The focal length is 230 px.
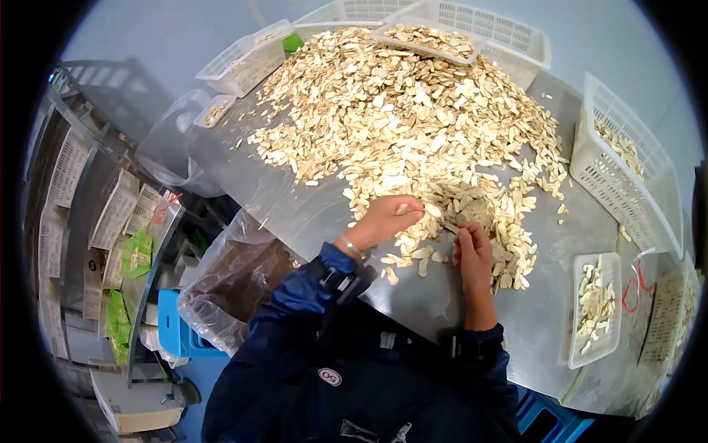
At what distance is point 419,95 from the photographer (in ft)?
1.587

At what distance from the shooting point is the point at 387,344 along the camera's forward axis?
1.339ft

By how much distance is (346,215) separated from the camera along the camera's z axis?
1.674ft

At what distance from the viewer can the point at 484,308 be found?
1.056 feet

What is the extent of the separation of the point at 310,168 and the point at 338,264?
0.306 m

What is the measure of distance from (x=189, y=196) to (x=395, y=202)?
2.190 m

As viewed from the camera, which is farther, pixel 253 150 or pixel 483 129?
pixel 253 150

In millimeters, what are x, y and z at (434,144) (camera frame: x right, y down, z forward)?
(156, -169, 478)

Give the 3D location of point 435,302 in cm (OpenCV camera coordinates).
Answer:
(13.7, 16.5, 40.9)

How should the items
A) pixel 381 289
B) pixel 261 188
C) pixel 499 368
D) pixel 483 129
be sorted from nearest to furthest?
1. pixel 499 368
2. pixel 381 289
3. pixel 483 129
4. pixel 261 188

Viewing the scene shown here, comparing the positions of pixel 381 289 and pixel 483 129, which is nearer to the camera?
pixel 381 289

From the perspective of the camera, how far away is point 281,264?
1.089 m

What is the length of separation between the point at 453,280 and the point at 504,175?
0.291m

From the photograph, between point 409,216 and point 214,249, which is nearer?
point 409,216

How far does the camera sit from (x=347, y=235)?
364 millimetres

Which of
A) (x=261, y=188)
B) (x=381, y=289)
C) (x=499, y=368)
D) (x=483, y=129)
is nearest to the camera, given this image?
(x=499, y=368)

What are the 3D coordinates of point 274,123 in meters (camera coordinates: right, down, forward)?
(-0.330, -0.342, 0.709)

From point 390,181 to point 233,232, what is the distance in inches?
20.97

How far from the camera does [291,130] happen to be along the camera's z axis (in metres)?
0.633

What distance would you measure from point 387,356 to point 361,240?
0.691ft

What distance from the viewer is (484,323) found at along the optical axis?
31.4 cm

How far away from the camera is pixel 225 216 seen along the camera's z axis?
4.932 ft

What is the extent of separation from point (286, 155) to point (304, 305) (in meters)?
0.440
